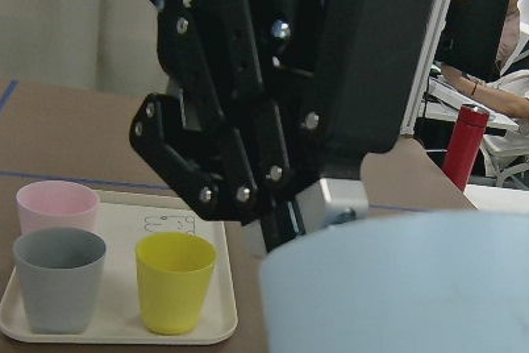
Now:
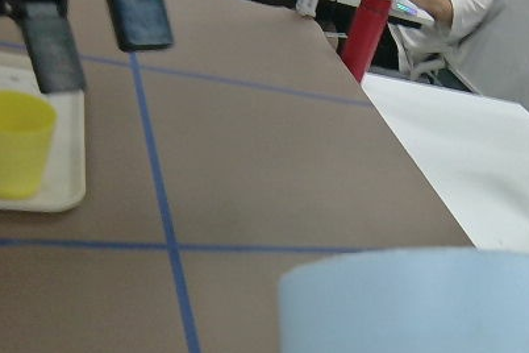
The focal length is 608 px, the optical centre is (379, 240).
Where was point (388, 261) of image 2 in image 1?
moved
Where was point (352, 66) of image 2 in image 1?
[454, 179]
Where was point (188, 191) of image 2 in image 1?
hidden
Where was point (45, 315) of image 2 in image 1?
out of view
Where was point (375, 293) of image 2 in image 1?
moved
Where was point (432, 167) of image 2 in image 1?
out of view
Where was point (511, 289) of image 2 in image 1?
moved
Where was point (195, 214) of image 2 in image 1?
hidden
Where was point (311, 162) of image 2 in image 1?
hidden
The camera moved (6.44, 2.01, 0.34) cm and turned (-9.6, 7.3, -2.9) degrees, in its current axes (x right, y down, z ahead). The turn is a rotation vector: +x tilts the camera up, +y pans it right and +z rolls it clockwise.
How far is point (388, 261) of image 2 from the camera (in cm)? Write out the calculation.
In image 1: it moved, so can't triangulate
Depth by eye ≈ 10.6 cm
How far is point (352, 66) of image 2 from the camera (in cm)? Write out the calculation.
In image 1: (454, 179)
Lens distortion: small
With the camera's turn undone = (454, 179) rotated by (9.6, -7.3, 2.9) degrees = (383, 76)
Shift in x = 383 - 352 = 31 px
Pixels from centre = 383 - 379 = 4 px
Depth = (focal length × move right - pixels from centre × move ahead) / shift = (608 × 6.44 - 4 × 0.34) / 31 = (3915.52 - 1.36) / 31 = 3914.16 / 31 = 126.3 cm
